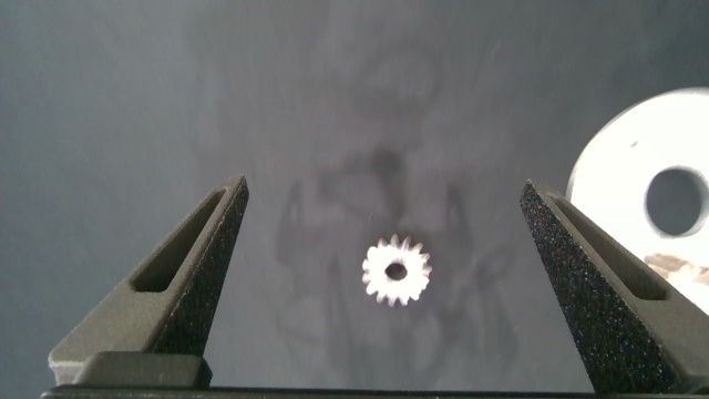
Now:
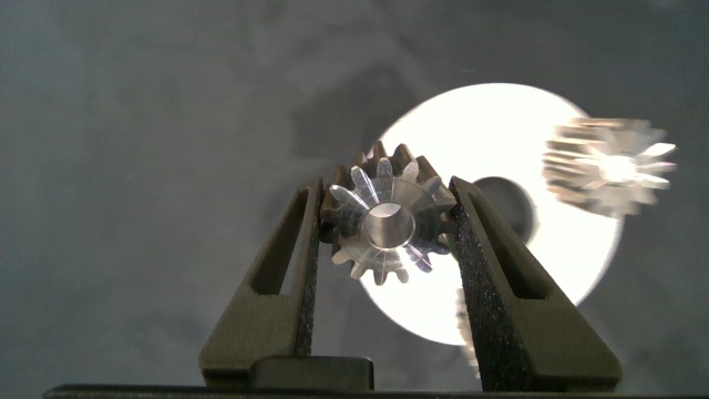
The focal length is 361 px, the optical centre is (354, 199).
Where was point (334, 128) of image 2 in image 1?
[582, 98]
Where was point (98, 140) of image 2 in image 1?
[416, 53]
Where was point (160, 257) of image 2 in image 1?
[420, 152]
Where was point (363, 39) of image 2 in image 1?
[625, 44]
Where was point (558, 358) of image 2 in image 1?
on the gripper
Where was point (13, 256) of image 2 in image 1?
[316, 117]
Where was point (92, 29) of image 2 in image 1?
out of view
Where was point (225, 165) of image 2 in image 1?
[497, 100]
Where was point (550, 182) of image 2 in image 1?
out of view
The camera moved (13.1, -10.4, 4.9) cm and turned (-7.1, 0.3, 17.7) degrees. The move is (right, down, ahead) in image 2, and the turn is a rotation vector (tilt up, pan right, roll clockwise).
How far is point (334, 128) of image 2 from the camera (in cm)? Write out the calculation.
In image 1: (582, 98)
Lens distortion: small
Corrected for the turn = (582, 98) rotated by (7.1, -0.3, -17.7) degrees = (541, -20)
Shift in x = 541 − 334 = 207 px
Pixels from centre = 541 − 354 = 187 px
Depth = (focal length × move right − pixels from centre × move ahead) / shift = (361 × 13.1 − 187 × 4.9) / 207 = (4729.1 − 916.3) / 207 = 3812.8 / 207 = 18.4 cm
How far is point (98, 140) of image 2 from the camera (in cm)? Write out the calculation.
In image 1: (416, 53)
Lens distortion: small
Corrected for the turn = (416, 53) rotated by (7.1, -0.3, -17.7) degrees = (361, -14)
Shift in x = 361 − 98 = 263 px
Pixels from centre = 361 − 354 = 7 px
Depth = (focal length × move right − pixels from centre × move ahead) / shift = (361 × 13.1 − 7 × 4.9) / 263 = (4729.1 − 34.3) / 263 = 4694.8 / 263 = 17.9 cm
